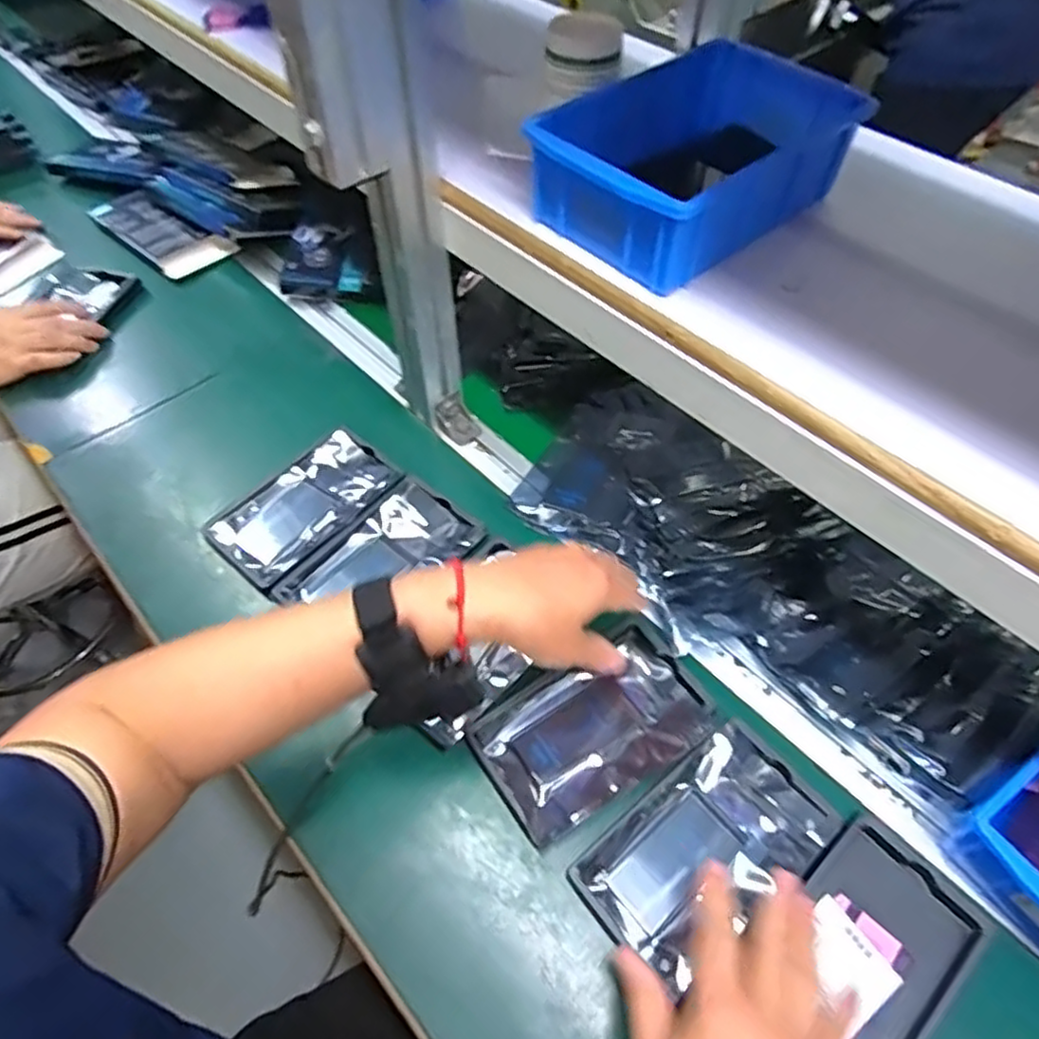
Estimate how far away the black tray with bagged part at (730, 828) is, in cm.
43.9
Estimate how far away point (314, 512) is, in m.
0.602
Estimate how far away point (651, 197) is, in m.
0.424
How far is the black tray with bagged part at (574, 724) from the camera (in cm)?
48.7
